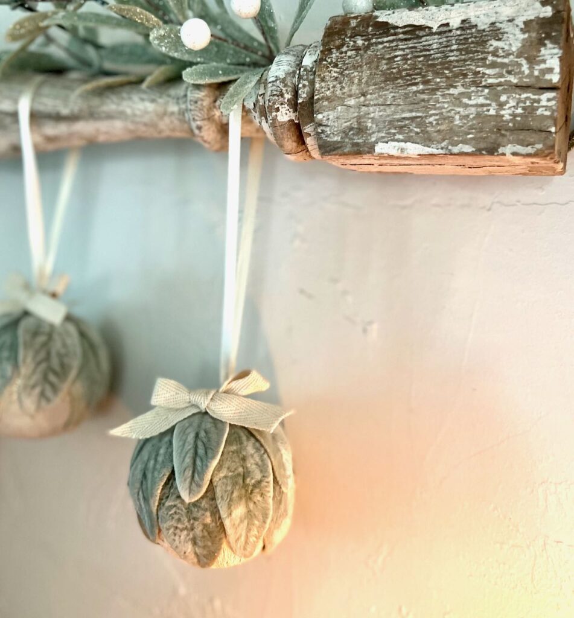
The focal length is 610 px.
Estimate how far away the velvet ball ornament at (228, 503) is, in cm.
34.7
